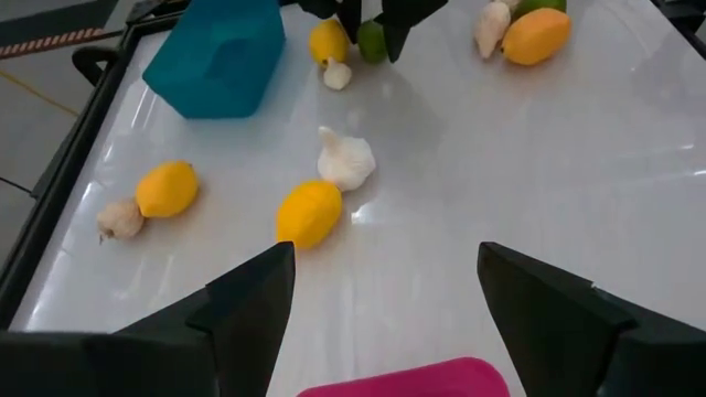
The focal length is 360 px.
Suppose the wrist-camera picture is spun 180 degrees. Of the olive-green oval fruit seen at column 371, row 34 or the yellow fruit seen at column 168, row 188, which ends up closer to the image's bottom? Return JSON.
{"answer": "the olive-green oval fruit"}
If this photo were mirrored side-to-side, on which side of centre would the pink basket seen at column 464, row 376 be: left or right? Return JSON.
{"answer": "left"}
Someone meant to say 'the right one' of the garlic bulb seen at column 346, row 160 and the yellow fruit seen at column 168, row 188, as the camera sees them, but said 'the left one' by mistake. Which did they intend, the yellow fruit seen at column 168, row 188 or the garlic bulb? Return JSON.
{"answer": "the garlic bulb"}
Would moving the gripper rightward in the image take it from the yellow fruit seen at column 168, row 188 toward the garlic bulb? Return JSON.
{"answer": "yes"}
